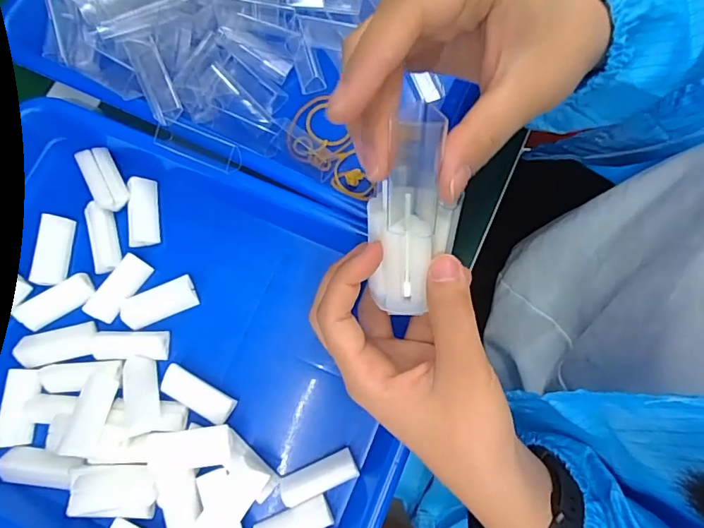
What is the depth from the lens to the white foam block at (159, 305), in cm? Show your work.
Edge pixels: (120, 318), (194, 288)
Real span across the view ~ 5.3 cm
Apparent span = sqrt((194 - 120)**2 + (318 - 288)**2) = 80 px
Focal length ~ 470 px
Distance = focal length * real span / apparent span = 470 * 5.3 / 80 = 31.1 cm
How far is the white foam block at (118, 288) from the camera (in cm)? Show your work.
Edge pixels: (142, 260), (94, 318)
Real span across the view ~ 4.9 cm
Apparent span = sqrt((142 - 94)**2 + (318 - 260)**2) = 75 px
Distance = focal length * real span / apparent span = 470 * 4.9 / 75 = 30.7 cm
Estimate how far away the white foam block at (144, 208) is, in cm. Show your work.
Edge pixels: (141, 177), (144, 246)
Real span across the view ~ 4.8 cm
Apparent span = sqrt((144 - 141)**2 + (246 - 177)**2) = 69 px
Distance = focal length * real span / apparent span = 470 * 4.8 / 69 = 32.7 cm
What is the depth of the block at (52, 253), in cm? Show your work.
Edge pixels: (59, 216), (45, 286)
Real span across the view ~ 4.8 cm
Apparent span = sqrt((59 - 45)**2 + (286 - 216)**2) = 71 px
Distance = focal length * real span / apparent span = 470 * 4.8 / 71 = 31.8 cm
